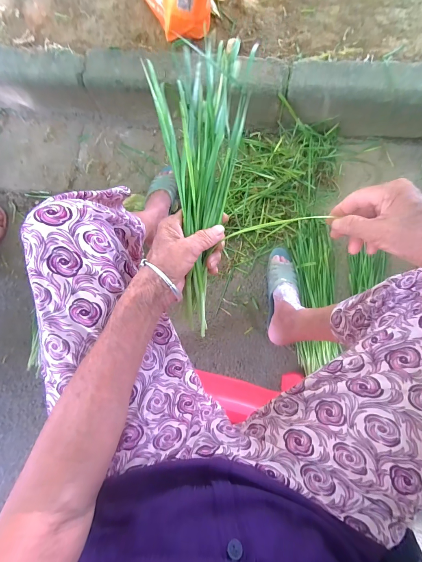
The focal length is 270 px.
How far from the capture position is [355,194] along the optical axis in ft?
0.978

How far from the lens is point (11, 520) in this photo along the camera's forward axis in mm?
220

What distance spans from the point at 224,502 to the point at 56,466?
154mm

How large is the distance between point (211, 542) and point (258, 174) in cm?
72.3

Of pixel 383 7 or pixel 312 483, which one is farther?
pixel 383 7

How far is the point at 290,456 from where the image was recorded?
294 millimetres

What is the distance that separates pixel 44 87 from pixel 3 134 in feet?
0.704

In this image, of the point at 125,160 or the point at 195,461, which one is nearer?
the point at 195,461

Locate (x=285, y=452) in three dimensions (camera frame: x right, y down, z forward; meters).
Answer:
(0.082, 0.189, 0.297)

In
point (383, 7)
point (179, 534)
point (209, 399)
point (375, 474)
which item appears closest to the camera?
point (179, 534)

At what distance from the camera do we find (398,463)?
25.7 centimetres

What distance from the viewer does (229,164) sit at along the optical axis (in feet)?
1.069

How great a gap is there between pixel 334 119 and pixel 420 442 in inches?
28.73

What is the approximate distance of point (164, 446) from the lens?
29.7cm

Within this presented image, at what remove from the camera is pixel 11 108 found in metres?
0.794

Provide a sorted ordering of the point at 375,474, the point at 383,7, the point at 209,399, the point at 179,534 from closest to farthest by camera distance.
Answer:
the point at 179,534 < the point at 375,474 < the point at 209,399 < the point at 383,7

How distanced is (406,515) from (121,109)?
0.949m

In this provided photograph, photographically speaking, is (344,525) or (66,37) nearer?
(344,525)

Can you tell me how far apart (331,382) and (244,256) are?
1.498 feet

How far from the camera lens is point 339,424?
28.9cm

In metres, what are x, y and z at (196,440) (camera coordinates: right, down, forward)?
(-0.016, 0.188, 0.317)

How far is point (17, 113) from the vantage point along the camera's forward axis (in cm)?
80.6

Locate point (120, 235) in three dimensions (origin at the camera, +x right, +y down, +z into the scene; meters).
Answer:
(-0.117, -0.058, 0.353)
